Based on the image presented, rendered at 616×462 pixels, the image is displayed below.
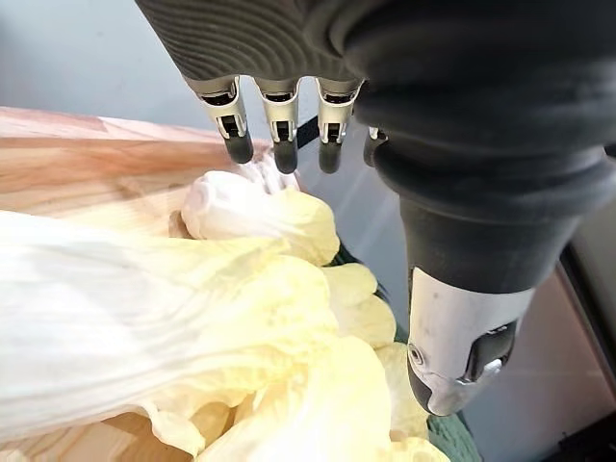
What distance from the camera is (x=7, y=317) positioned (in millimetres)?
86

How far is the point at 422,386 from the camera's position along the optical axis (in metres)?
0.106

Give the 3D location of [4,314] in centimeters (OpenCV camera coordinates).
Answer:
(-9.3, 2.2, 8.6)

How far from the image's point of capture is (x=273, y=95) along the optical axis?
142 millimetres

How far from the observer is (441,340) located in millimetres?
91

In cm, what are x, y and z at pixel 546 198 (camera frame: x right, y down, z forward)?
(4.6, -0.8, 5.8)

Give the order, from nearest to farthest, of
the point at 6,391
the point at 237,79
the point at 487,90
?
1. the point at 487,90
2. the point at 6,391
3. the point at 237,79

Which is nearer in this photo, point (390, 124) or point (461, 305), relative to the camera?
point (390, 124)

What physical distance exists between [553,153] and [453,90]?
2.2cm

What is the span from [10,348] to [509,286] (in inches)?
5.51

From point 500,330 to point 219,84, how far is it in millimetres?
129

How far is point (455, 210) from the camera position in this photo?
0.063 meters

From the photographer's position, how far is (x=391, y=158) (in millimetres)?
68

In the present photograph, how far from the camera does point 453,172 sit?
0.060m

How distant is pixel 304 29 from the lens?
0.204 feet

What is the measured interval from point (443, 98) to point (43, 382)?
0.425 ft

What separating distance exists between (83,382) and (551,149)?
14.2cm

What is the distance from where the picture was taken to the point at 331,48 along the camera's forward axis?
64 millimetres

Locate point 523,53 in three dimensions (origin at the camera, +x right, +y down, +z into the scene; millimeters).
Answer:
(31, -28, 43)

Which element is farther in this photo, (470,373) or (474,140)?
(470,373)

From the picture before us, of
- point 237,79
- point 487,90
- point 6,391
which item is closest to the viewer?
point 487,90

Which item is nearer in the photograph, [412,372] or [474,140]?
[474,140]

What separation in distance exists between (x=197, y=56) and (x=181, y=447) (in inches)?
6.21
